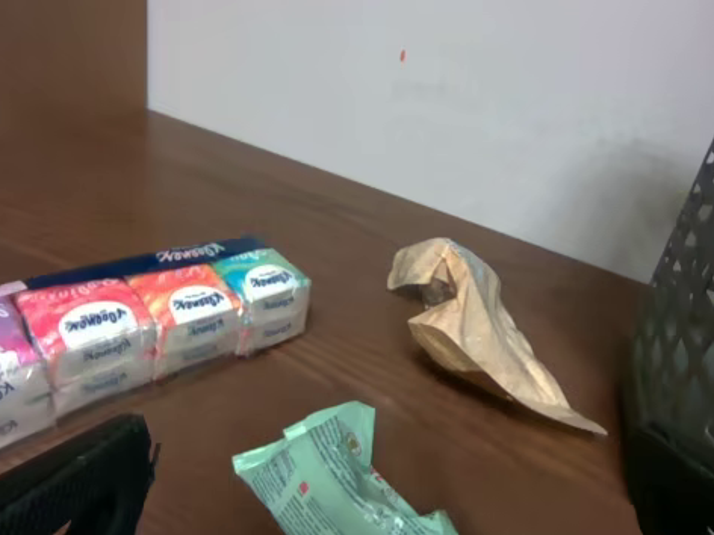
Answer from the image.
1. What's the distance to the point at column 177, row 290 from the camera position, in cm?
30.7 centimetres.
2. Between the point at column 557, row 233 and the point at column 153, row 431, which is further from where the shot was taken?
The point at column 557, row 233.
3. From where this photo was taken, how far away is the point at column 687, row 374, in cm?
26.5 centimetres.
